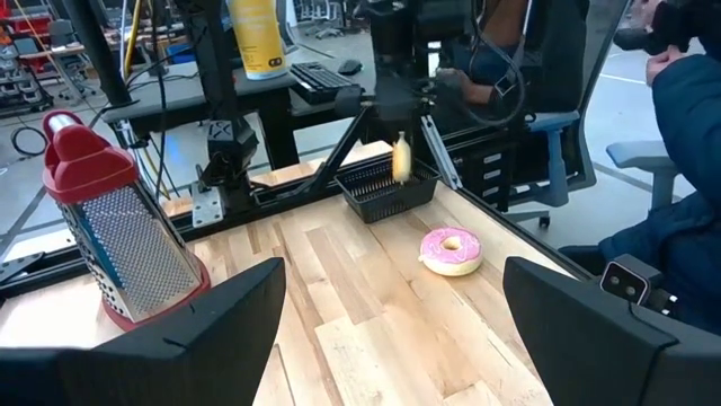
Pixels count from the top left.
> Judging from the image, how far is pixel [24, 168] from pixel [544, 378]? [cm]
about 450.5 cm
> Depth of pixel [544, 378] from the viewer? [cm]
about 8.8 cm
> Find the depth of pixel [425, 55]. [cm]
about 48.7 cm
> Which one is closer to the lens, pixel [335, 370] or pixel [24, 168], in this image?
pixel [335, 370]
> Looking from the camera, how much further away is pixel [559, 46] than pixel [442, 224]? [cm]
about 48.2 cm
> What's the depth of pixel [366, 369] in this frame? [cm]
about 37.5 cm
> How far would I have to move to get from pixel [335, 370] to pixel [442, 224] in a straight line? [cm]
about 28.4 cm
